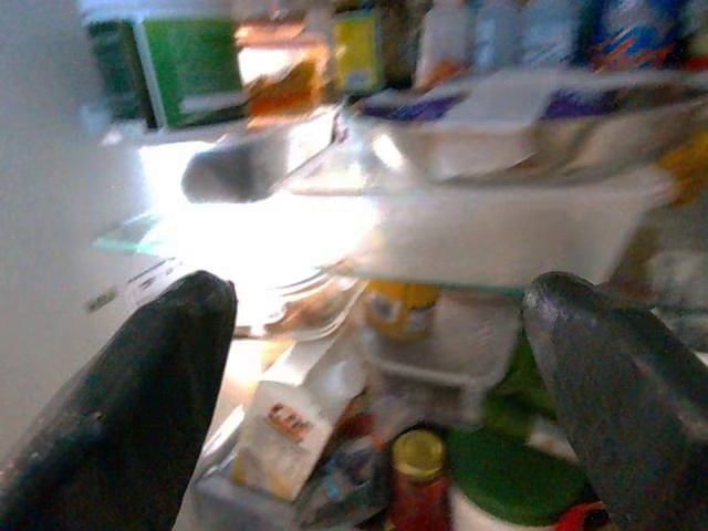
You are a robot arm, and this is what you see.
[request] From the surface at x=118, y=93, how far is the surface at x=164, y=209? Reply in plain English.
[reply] Looks like 11 cm.
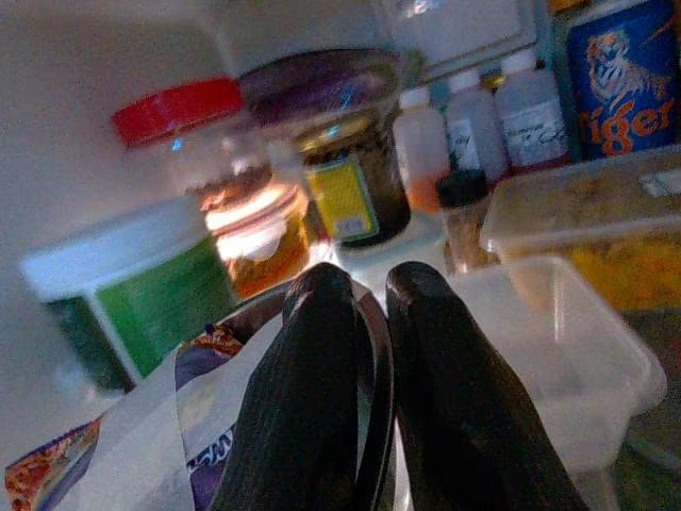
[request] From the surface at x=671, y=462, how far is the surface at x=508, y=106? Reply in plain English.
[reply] Looks like 27 cm.
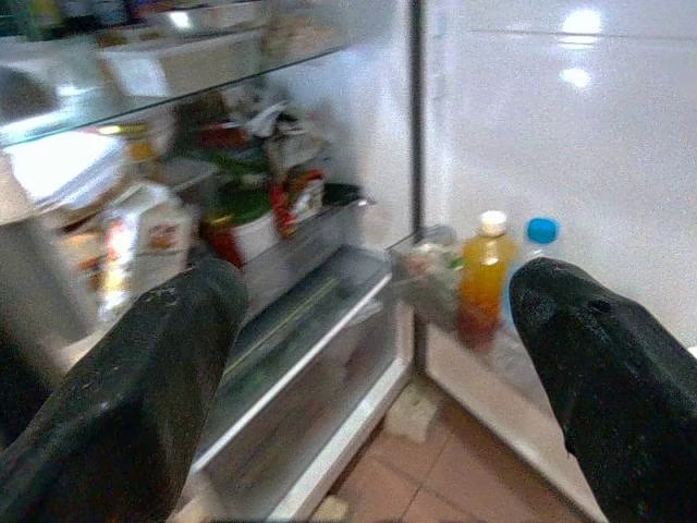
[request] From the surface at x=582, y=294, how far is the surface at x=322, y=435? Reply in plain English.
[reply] Looks like 77 cm.
